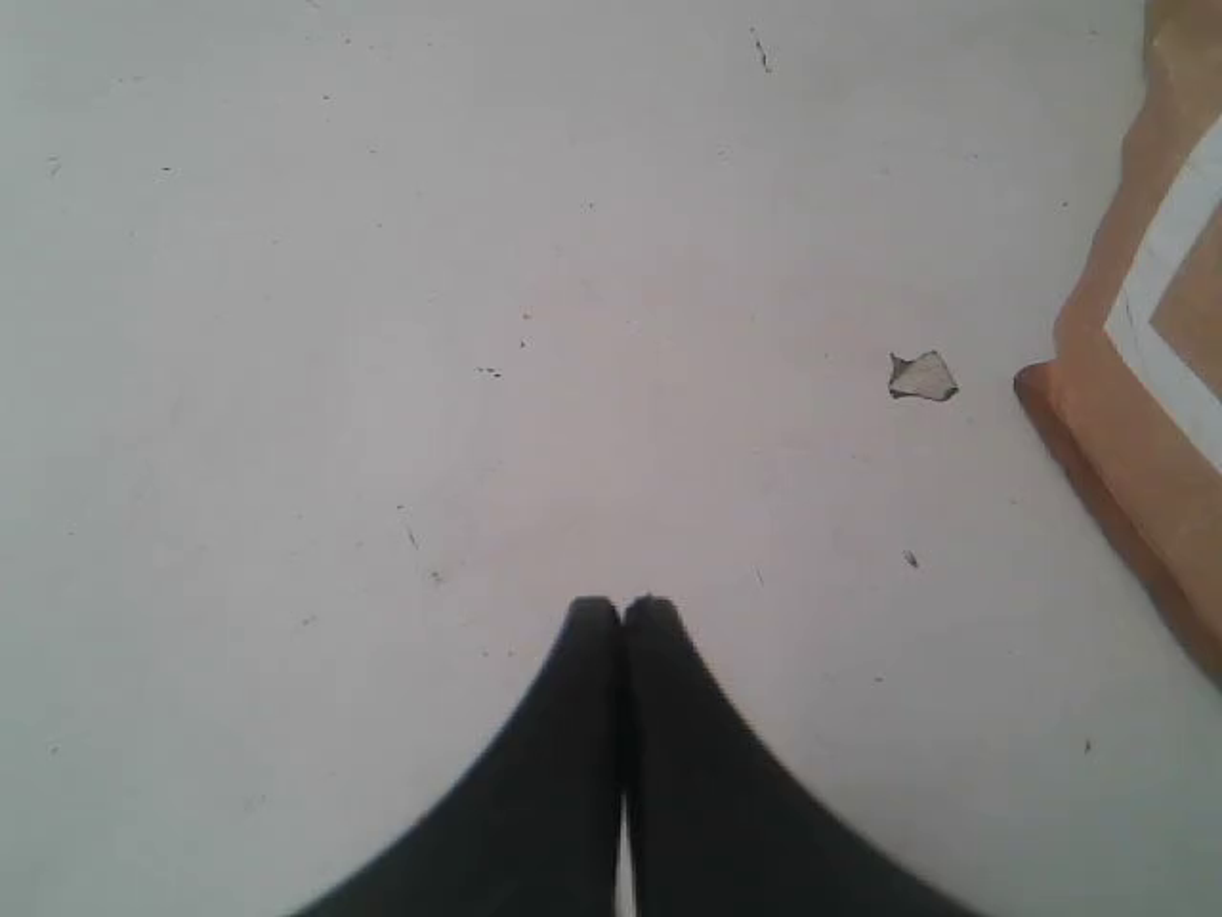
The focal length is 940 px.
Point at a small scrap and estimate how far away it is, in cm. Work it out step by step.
Pixel: (923, 377)
Endpoints: (891, 373), (954, 377)
Span in pixels = sqrt((954 - 891)**2 + (377 - 373)**2) = 63 px
Real span ~ 1.8 cm
Distance from the camera = focal length * real span / span in pixels = 940 * 1.8 / 63 = 26.9 cm
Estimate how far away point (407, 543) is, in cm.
25.3
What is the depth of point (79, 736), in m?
0.224
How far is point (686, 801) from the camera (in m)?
0.073
